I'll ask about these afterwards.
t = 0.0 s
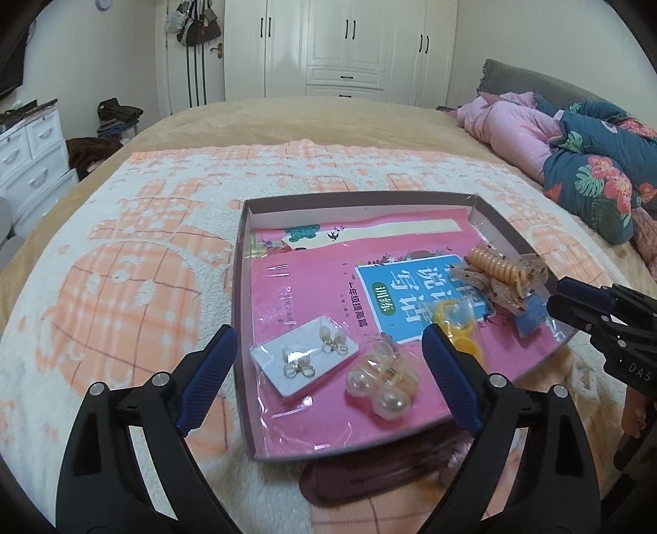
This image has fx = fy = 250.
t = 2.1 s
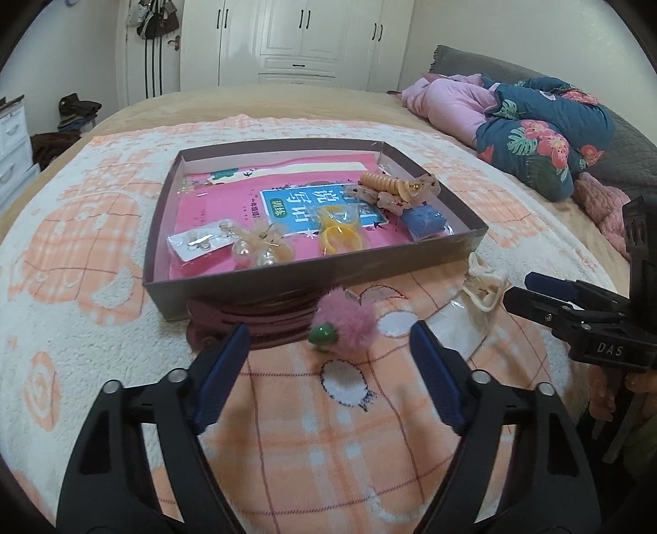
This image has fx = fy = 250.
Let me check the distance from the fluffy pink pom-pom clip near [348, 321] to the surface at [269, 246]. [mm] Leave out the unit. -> 82
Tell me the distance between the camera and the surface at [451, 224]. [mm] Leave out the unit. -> 267
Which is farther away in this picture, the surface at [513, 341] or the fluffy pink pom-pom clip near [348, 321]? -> surface at [513, 341]
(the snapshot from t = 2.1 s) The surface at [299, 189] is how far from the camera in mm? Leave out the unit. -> 282
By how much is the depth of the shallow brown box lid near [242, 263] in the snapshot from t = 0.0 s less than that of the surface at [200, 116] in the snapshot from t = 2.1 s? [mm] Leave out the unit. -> 334
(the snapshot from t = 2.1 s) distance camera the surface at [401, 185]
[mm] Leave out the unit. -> 237
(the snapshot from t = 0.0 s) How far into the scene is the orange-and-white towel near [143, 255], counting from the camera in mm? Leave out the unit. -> 218
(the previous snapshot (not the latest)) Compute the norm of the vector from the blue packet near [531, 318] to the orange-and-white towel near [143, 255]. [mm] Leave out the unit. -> 383
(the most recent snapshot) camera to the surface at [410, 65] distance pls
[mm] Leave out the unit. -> 2055
